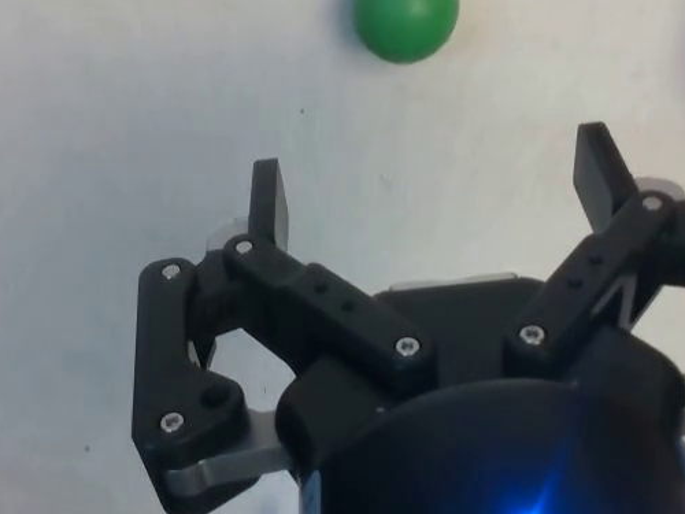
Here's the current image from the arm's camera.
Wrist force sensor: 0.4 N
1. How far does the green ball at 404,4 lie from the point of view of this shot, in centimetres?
32.2 cm
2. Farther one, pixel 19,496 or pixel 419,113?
pixel 19,496
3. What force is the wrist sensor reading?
0.4 N
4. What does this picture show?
A black robot gripper with its two fingers apart is over a pale surface, with a round green object at the top edge of the view.
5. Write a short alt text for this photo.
An open black gripper above a whitish surface with a green ball-like object nearby.
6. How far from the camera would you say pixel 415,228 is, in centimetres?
43.1 cm
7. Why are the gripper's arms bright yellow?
They aren't yellow; they're black.
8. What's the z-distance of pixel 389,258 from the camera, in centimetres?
44.4 cm
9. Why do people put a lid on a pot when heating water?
A lid keeps heat and steam in, so the water boils sooner.
